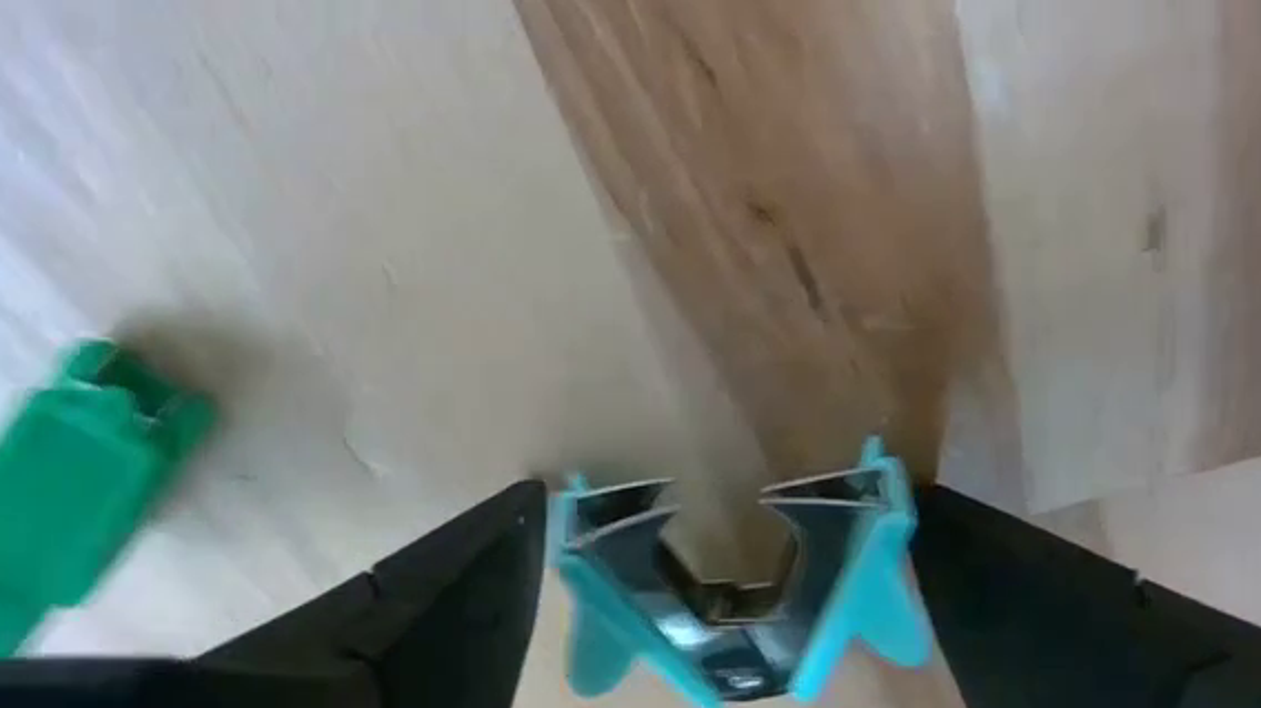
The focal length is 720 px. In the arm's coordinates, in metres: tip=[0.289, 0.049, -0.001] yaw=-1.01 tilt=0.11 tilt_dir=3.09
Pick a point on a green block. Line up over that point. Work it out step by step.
Green block: pixel (56, 493)
Where the gripper would land: (737, 522)
Error right in the picture ≈ -0.085 m
Error up in the picture ≈ 0.017 m
Picture right, in the arm's axes = (cos(yaw), sin(yaw)) = (cos(-1.01), sin(-1.01)) = (0.532, -0.847)
Picture up, in the arm's axes = (-sin(yaw), cos(yaw)) = (0.847, 0.532)
Move = error right × picture right + error up × picture up = -0.085 × (0.532, -0.847) + 0.017 × (0.847, 0.532) = (-0.031, 0.081) m
New position = tip + move = (0.289, 0.049) + (-0.031, 0.081) = (0.258, 0.130) m
Length of the move = √((-0.031)² + 0.081²) = 0.087 m
Lined up to begin with (within 0.02 m)? 0.087 ≥ 0.02, so no
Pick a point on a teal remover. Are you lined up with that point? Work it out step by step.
Teal remover: pixel (731, 598)
Where the gripper would land: (737, 522)
Error right in the picture ≈ 0.000 m
Error up in the picture ≈ -0.007 m
Picture right, in the arm's axes = (cos(yaw), sin(yaw)) = (cos(-1.01), sin(-1.01)) = (0.532, -0.847)
Picture up, in the arm's axes = (-sin(yaw), cos(yaw)) = (0.847, 0.532)
Move = error right × picture right + error up × picture up = 0.000 × (0.532, -0.847) + (-0.007) × (0.847, 0.532) = (-0.006, -0.004) m
New position = tip + move = (0.289, 0.049) + (-0.006, -0.004) = (0.283, 0.045) m
Length of the move = √((-0.006)² + (-0.004)²) = 0.007 m
Lined up (within 0.02 m)? 0.007 < 0.02, so yes
